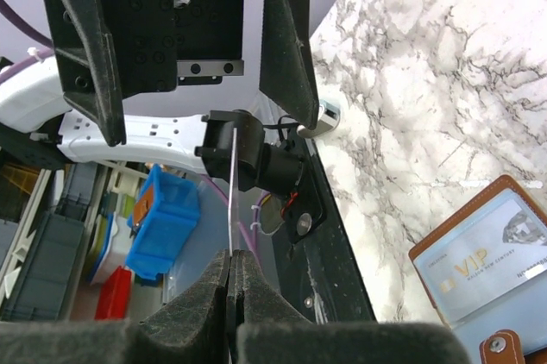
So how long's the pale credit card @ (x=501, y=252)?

91 mm

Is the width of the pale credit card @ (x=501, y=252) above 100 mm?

no

